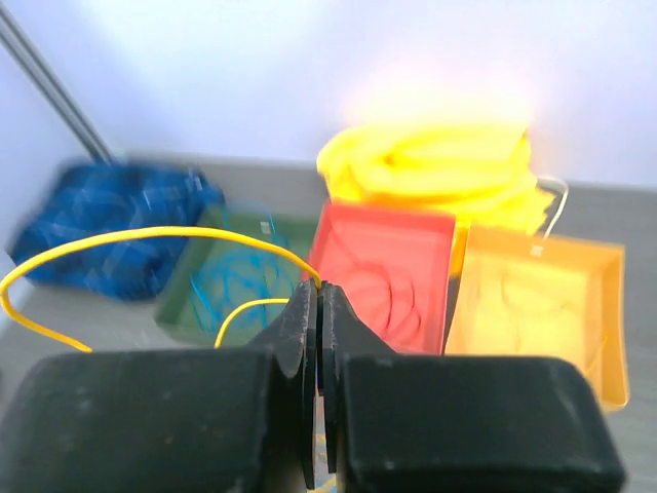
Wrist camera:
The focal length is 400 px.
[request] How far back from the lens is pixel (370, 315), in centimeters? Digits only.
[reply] 54.2
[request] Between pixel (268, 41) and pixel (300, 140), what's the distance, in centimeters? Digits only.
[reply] 17.6
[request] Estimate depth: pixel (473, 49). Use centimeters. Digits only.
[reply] 50.2
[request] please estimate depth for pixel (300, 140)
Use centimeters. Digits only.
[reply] 69.8
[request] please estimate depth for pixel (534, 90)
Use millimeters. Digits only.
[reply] 527
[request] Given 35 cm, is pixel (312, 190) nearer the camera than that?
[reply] No.
